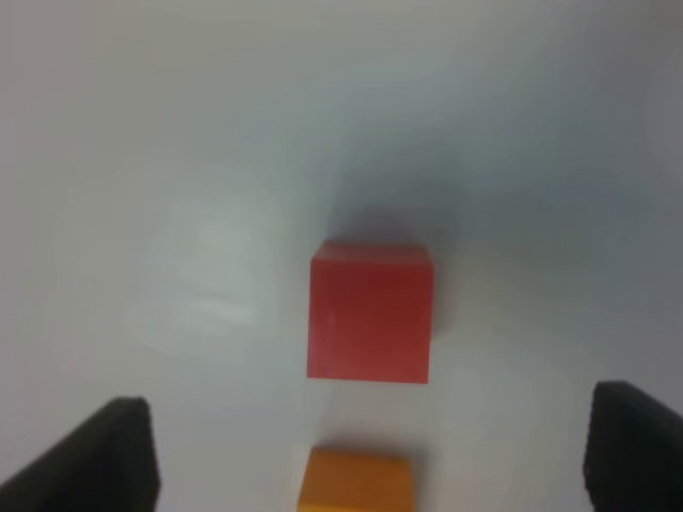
Suppose the gripper picks items starting from the bottom of the frame and working up. Which of the orange cube at (343, 482) or the red cube at (370, 290) does it pick first?
the orange cube
If a loop walks image rows from top to bottom, which of the orange cube at (343, 482) or the red cube at (370, 290) does it hit first?
the red cube
